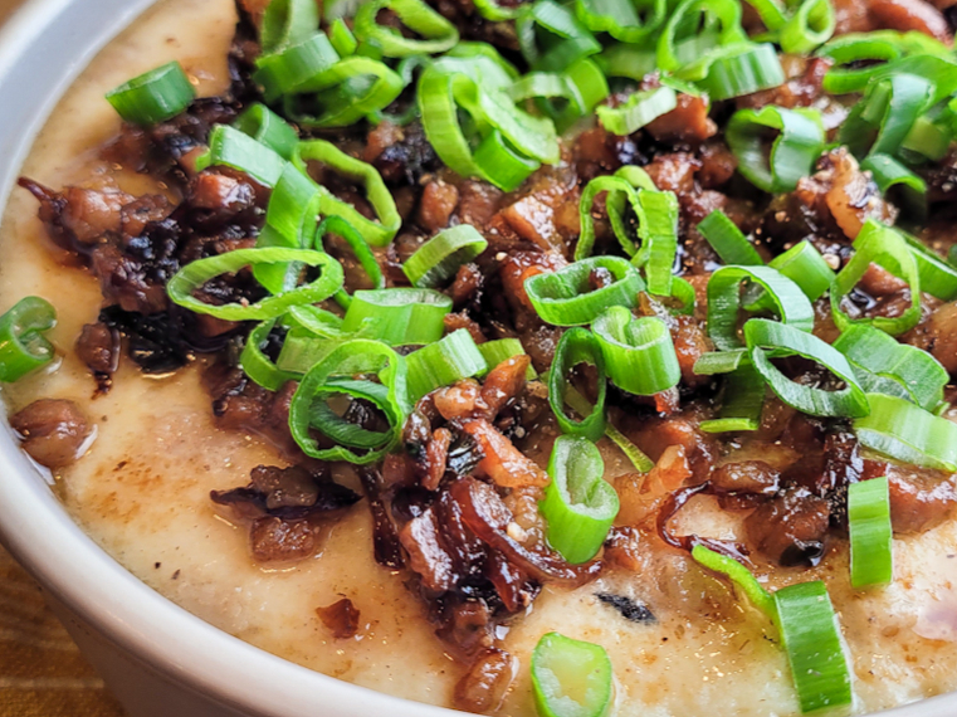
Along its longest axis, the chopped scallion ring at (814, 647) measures 1.2 centimetres.
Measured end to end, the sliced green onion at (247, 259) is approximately 1.9 centimetres.
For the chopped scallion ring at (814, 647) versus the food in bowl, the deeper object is the food in bowl.
